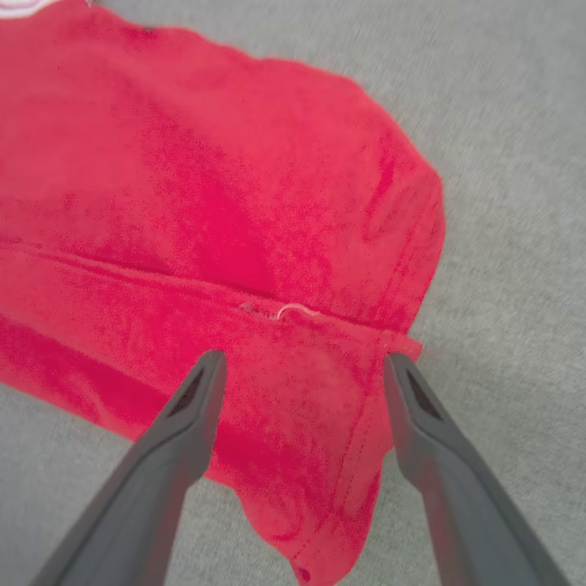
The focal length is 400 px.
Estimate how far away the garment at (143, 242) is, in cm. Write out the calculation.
True size: about 20.8 cm
Edges: (54, 404), (247, 56)
Size in the image = sqrt((247 - 54)^2 + (404 - 56)^2) = 398 px
Depth = focal length * true size / size in the image = 400 * 20.8 / 398 = 20.9 cm
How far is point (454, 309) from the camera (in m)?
0.180
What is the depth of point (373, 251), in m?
0.183
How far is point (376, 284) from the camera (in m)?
0.180
